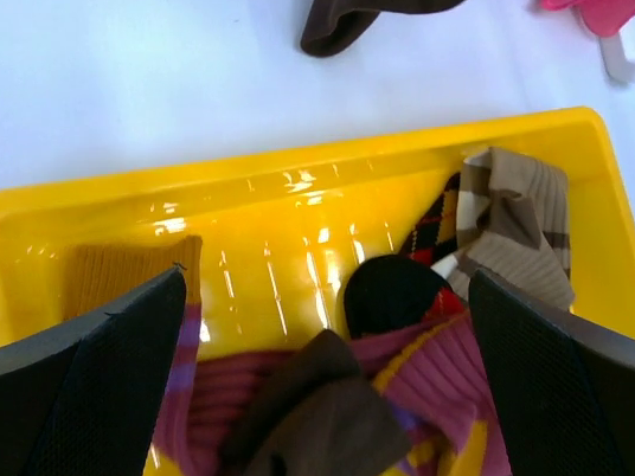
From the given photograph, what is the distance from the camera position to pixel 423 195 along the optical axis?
317 mm

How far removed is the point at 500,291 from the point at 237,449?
14.5cm

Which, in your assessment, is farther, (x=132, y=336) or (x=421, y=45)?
(x=421, y=45)

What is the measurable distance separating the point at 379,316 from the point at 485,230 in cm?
8.2

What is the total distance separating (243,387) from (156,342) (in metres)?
0.121

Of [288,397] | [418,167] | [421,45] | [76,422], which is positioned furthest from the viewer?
[421,45]

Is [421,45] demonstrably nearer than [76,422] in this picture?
No

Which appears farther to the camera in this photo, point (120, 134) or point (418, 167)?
point (418, 167)

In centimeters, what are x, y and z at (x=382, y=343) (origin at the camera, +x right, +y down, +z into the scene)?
(3.6, 5.9, 26.1)

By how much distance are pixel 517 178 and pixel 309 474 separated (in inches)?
8.73

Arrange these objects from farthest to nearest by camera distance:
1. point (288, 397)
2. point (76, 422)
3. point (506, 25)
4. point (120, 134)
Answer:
1. point (506, 25)
2. point (120, 134)
3. point (288, 397)
4. point (76, 422)

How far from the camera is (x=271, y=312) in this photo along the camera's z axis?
27.1cm

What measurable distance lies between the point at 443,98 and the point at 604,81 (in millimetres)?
186

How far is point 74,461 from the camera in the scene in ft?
0.291

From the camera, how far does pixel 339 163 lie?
243mm

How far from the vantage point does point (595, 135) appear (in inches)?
12.10

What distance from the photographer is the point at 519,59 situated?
373mm

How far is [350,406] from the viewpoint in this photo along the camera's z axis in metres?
0.230

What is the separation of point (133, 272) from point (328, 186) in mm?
121

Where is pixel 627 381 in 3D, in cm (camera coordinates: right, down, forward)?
(4.8, 2.2, 7.0)

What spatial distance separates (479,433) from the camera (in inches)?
9.58

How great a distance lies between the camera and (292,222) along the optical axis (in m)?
0.283

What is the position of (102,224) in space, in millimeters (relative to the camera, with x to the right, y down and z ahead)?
(-107, -7, 235)
